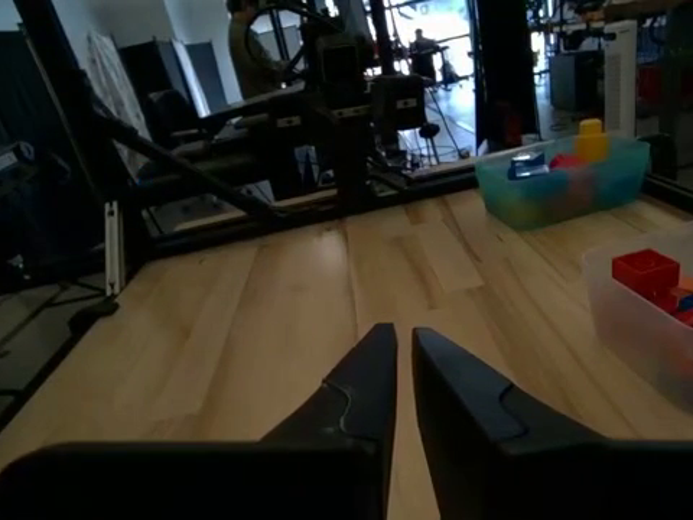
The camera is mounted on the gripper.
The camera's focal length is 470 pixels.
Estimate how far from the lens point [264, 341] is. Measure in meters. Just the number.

0.47

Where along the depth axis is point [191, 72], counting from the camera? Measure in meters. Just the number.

4.36

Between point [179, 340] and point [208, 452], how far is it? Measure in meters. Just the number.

0.51

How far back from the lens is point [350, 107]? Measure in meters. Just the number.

0.57

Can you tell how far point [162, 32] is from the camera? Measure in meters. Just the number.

4.18

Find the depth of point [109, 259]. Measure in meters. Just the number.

0.70

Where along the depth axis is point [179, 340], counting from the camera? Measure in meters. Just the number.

0.51

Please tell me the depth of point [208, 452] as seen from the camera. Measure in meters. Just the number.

0.04

